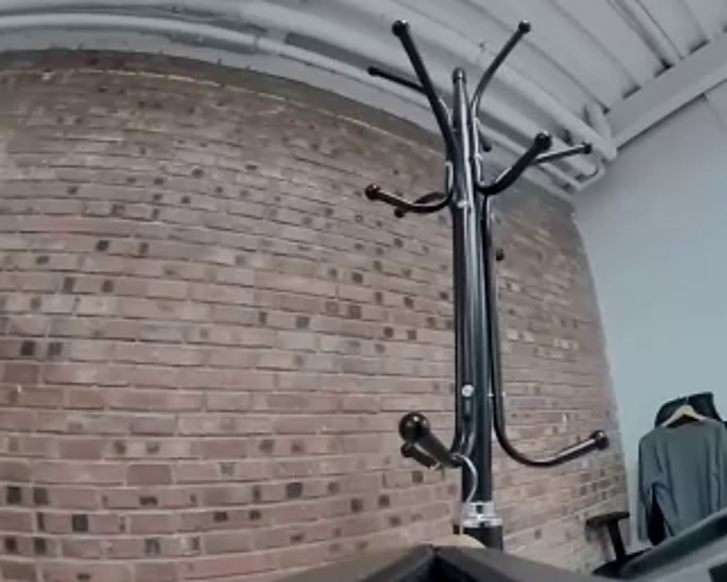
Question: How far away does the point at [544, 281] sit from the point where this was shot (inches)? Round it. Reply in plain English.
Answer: The distance from the camera to the point at [544, 281] is 64 in.

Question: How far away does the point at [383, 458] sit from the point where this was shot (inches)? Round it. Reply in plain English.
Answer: The distance from the camera to the point at [383, 458] is 36 in.

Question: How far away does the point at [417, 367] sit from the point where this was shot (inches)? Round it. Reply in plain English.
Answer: The distance from the camera to the point at [417, 367] is 43 in.

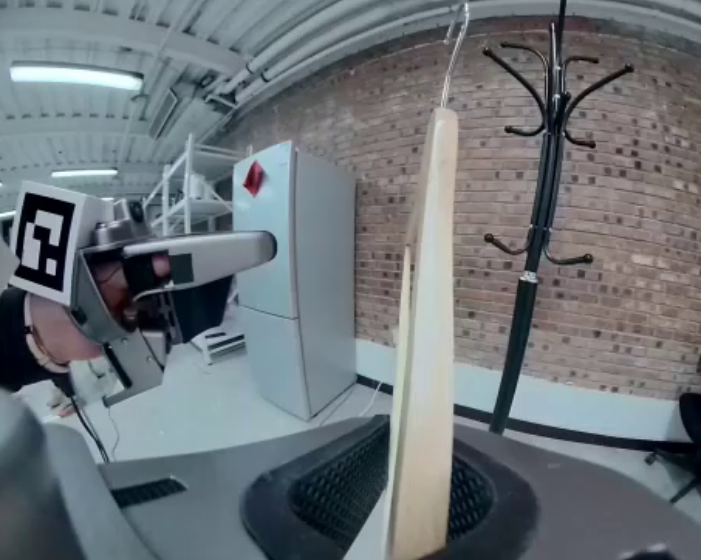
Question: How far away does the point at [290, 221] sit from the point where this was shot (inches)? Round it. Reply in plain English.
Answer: The distance from the camera to the point at [290, 221] is 44 in.

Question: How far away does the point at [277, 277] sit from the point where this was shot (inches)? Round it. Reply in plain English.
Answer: The distance from the camera to the point at [277, 277] is 47 in.

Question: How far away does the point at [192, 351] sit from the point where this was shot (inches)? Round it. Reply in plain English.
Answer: The distance from the camera to the point at [192, 351] is 89 in.

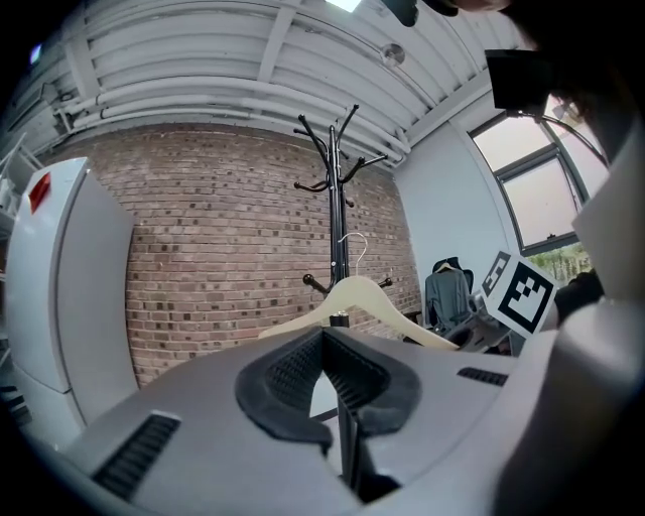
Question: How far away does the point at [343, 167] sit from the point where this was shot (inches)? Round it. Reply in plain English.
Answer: The distance from the camera to the point at [343, 167] is 61 in.

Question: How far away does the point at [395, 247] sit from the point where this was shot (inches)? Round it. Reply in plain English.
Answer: The distance from the camera to the point at [395, 247] is 65 in.

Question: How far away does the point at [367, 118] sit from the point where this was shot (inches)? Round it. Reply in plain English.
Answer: The distance from the camera to the point at [367, 118] is 57 in.

